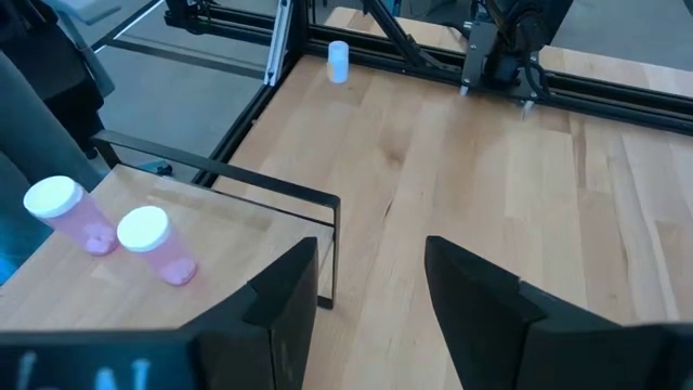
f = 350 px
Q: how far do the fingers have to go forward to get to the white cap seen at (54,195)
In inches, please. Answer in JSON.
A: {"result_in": 3.8}
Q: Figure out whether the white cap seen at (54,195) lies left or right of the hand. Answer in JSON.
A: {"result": "left"}
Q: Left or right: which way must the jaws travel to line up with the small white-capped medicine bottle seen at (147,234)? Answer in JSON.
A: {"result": "left"}
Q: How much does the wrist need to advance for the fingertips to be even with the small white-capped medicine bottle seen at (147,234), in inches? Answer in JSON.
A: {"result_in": 3.0}
